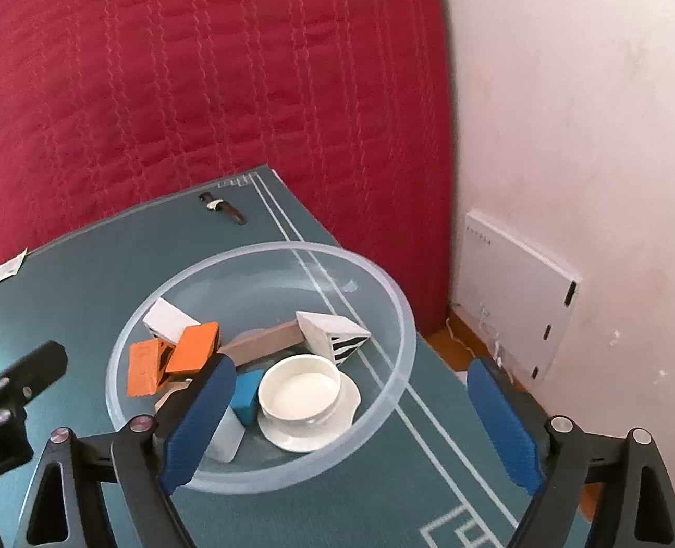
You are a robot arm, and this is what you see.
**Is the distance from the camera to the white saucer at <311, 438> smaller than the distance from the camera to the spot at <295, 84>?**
yes

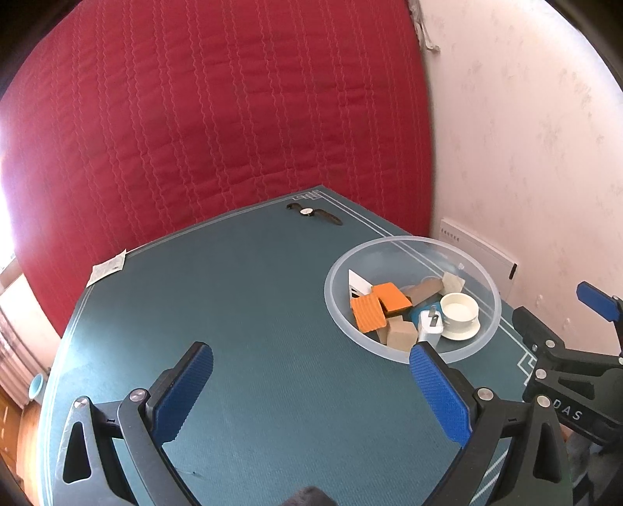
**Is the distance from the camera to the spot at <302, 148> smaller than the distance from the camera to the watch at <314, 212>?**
no

